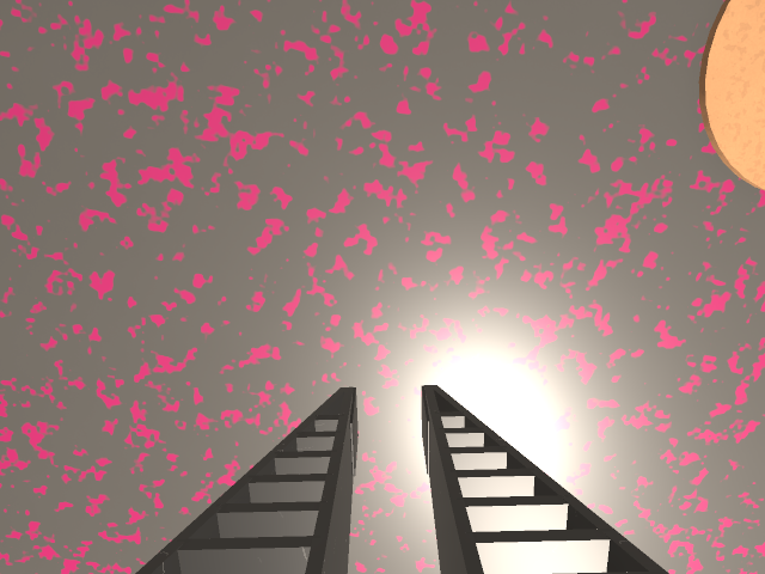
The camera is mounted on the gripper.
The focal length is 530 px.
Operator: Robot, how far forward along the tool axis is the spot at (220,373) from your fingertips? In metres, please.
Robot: The spot at (220,373): 0.081 metres.
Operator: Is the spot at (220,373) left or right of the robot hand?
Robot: My answer: left.
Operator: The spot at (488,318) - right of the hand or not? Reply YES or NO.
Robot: YES
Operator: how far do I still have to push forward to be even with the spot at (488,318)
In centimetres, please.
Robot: 8.2 centimetres.
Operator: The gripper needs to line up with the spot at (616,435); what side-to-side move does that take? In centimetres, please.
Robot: 10.6 centimetres right to line up with the spot at (616,435).
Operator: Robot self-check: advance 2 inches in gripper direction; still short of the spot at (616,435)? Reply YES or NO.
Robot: YES
